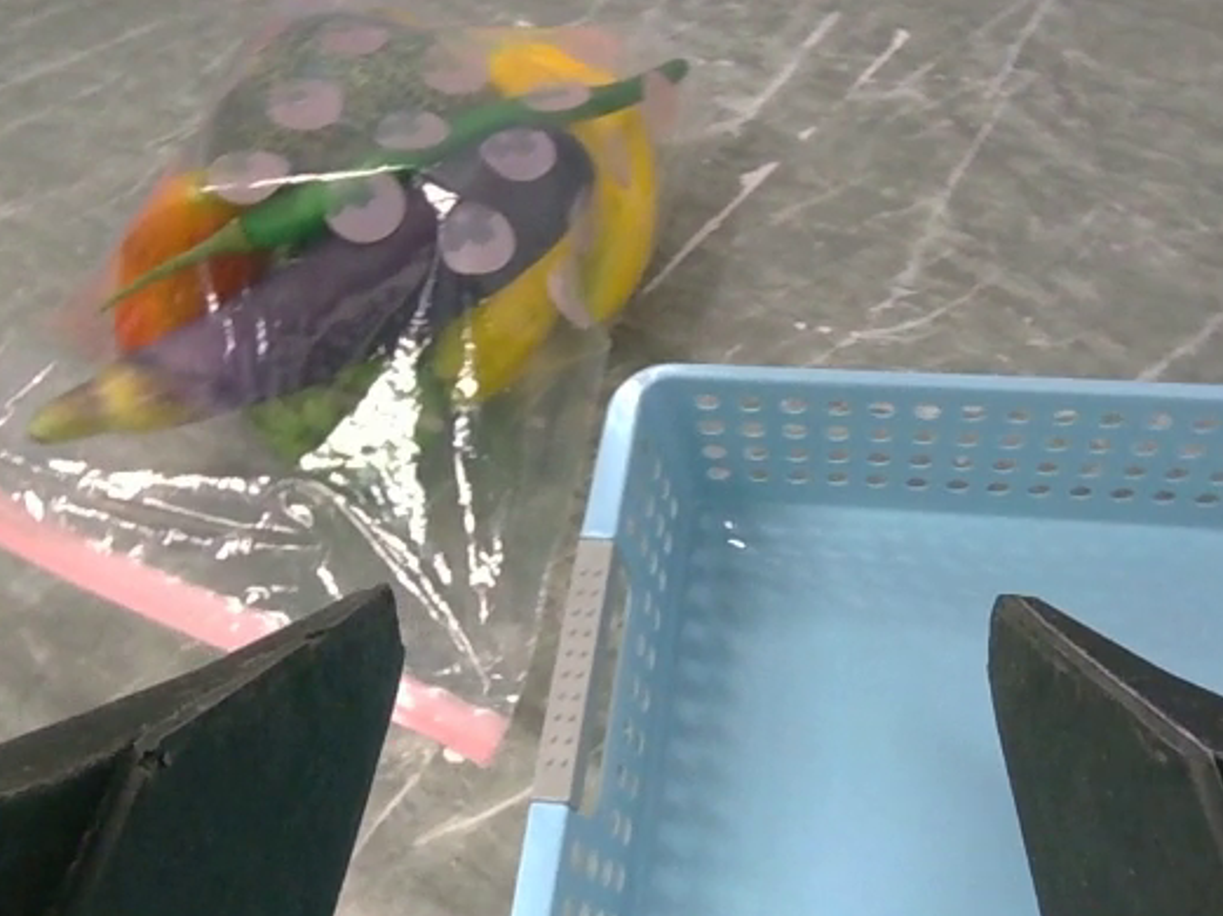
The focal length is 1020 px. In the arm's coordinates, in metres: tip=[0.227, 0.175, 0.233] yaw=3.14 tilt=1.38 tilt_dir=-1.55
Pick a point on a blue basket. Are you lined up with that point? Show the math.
Blue basket: pixel (775, 900)
Going straight down, the gripper lands at: (786, 866)
Offset right in the picture ≈ -0.004 m
Offset up in the picture ≈ -0.011 m
Picture right, in the arm's axes = (cos(yaw), sin(yaw)) = (cos(3.14), sin(3.14)) = (-1.000, 0.002)
Picture up, in the arm's axes = (-sin(yaw), cos(yaw)) = (-0.002, -1.000)
Move = offset right × picture right + offset up × picture up = -0.004 × (-1.000, 0.002) + (-0.011) × (-0.002, -1.000) = (0.004, 0.011) m
New position = tip + move = (0.227, 0.175) + (0.004, 0.011) = (0.231, 0.186) m
Length of the move = √(0.004² + 0.011²) = 0.012 m
Lined up (within 0.02 m)? 0.012 < 0.02, so yes
